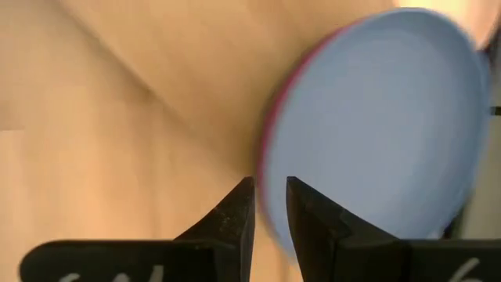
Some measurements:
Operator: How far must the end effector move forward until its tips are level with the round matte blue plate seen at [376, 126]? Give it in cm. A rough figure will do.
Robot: 11 centimeters ahead.
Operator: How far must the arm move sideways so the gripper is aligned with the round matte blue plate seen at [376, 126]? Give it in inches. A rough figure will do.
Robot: Around 4 inches right.
